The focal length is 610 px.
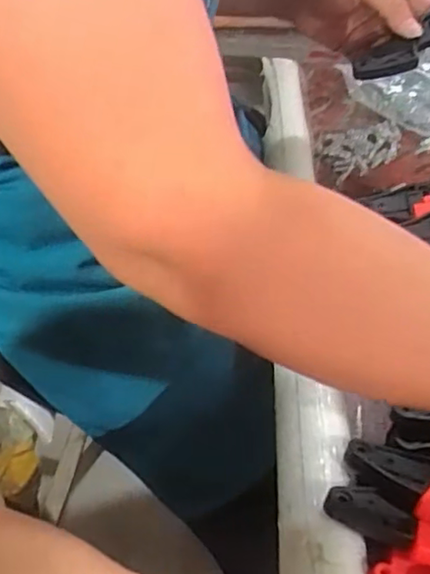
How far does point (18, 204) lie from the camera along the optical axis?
405mm

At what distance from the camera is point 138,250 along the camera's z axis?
25.4 cm

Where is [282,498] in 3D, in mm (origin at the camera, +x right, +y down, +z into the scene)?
(42, 132, 380)

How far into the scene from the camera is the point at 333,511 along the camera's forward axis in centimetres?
35.6

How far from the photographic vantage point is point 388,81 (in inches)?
27.27

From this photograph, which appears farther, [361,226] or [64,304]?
[64,304]

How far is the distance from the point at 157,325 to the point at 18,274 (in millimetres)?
113

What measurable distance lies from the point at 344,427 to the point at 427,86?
430mm

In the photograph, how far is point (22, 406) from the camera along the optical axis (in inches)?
18.71

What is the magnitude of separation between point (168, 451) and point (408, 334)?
1.082ft

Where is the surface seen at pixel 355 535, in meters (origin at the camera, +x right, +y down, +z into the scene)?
(0.080, 0.143, 0.354)

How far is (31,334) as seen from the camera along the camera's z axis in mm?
444

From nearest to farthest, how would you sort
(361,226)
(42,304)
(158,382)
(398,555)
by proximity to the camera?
(361,226) → (398,555) → (42,304) → (158,382)

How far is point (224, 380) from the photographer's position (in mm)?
515

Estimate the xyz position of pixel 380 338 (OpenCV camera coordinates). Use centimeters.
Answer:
(6.8, 2.2, 25.8)

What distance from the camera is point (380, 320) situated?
0.831ft

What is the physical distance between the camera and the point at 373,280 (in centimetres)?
24.4

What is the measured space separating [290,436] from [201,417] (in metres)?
0.140

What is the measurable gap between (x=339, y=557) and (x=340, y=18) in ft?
1.404

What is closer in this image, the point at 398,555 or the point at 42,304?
the point at 398,555

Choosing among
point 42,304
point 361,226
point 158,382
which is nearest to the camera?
point 361,226

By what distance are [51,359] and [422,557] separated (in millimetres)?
282

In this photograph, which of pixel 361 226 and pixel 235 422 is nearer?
pixel 361 226
